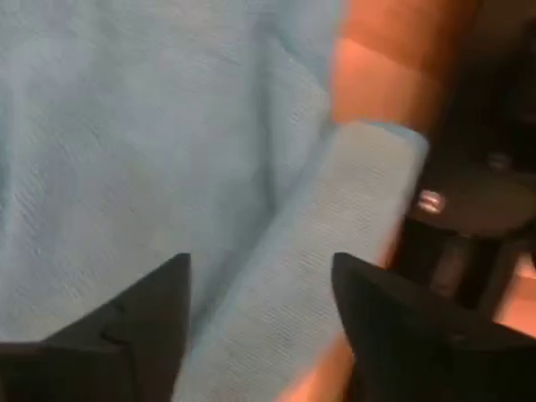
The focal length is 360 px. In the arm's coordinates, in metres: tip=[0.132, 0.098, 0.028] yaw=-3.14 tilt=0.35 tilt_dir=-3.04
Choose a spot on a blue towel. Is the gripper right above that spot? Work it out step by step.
Blue towel: at (101, 130)
Spot straight below the gripper: (219, 218)
Offset right in the picture ≈ -0.042 m
Offset up in the picture ≈ 0.035 m
Picture right, in the arm's axes = (cos(yaw), sin(yaw)) = (cos(-3.14), sin(-3.14)) = (-1.000, -0.002)
Picture up, in the arm's axes = (-sin(yaw), cos(yaw)) = (0.002, -1.000)
Move = offset right × picture right + offset up × picture up = -0.042 × (-1.000, -0.002) + 0.035 × (0.002, -1.000) = (0.042, -0.035) m
Target = tip + move = (0.132, 0.098) + (0.042, -0.035) = (0.174, 0.063) m
Length of the move = √(0.042² + (-0.035)²) = 0.055 m
Lined up (within 0.02 m)? 0.055 ≥ 0.02, so no
